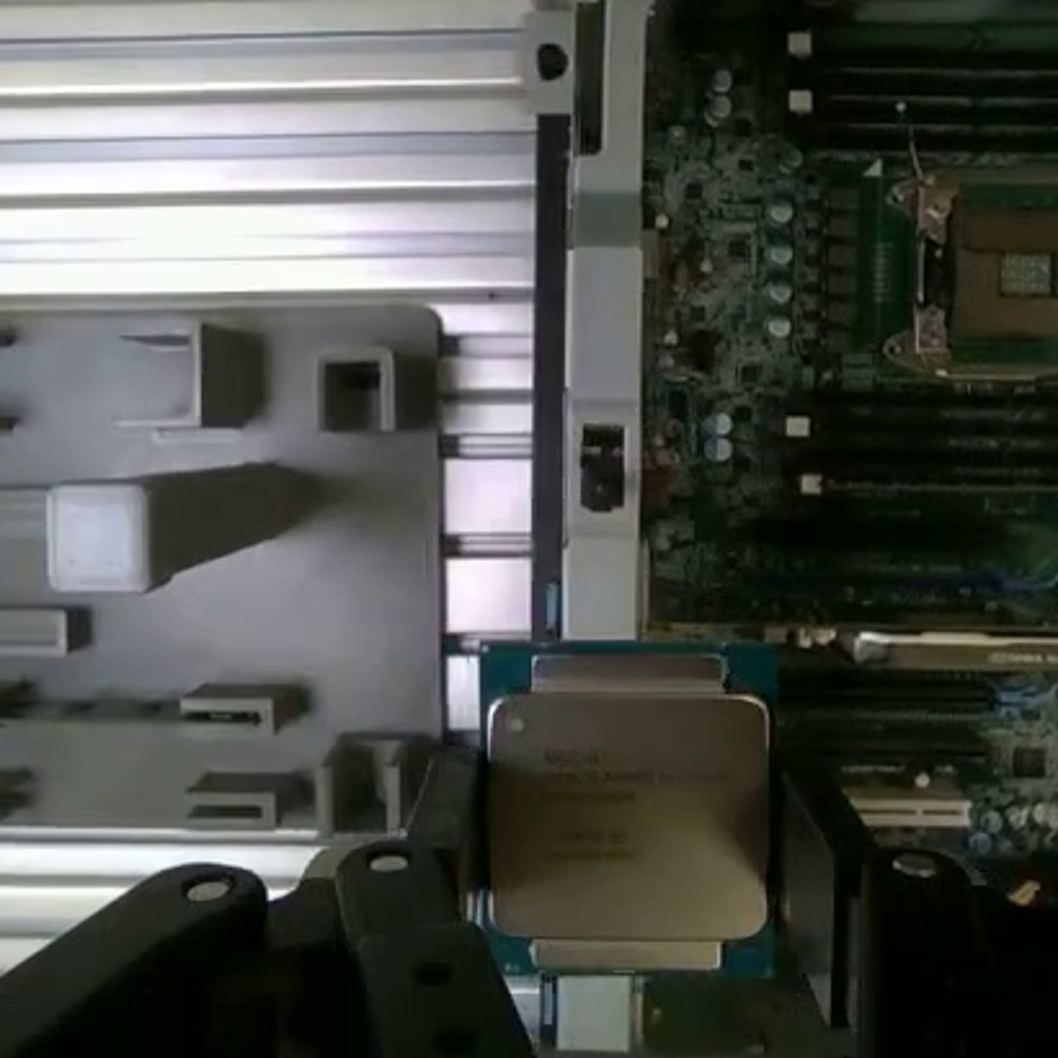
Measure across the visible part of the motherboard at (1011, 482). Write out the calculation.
True span: about 31.0 cm
Edges: (1008, 856), (1015, 27)
Apparent span = sqrt((1015 - 1008)^2 + (856 - 27)^2) = 829 px
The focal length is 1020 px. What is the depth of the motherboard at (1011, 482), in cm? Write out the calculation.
Distance = focal length * true span / apparent span = 1020 * 31.0 / 829 = 38.1 cm
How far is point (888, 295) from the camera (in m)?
0.38
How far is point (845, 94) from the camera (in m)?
0.37
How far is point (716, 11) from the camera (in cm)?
36.3
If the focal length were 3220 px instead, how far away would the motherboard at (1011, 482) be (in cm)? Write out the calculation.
Distance = focal length * true span / apparent span = 3220 * 31.0 / 829 = 120.4 cm
